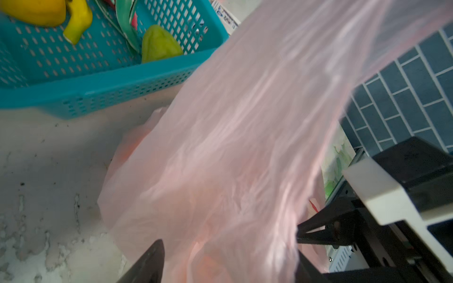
Along where the gripper points, the separation between its tips and the teal basket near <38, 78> is 16.0 cm.
Measured left/right from the fingertips, the teal basket sits 22.5 cm left.
The forward offset of the banana near <81, 20> from the gripper's fingertips along the gripper's axis is 22.1 cm.
Aligning the claw with the banana near <81, 20> in the gripper's own frame takes 19.2 cm left and 14.6 cm up.
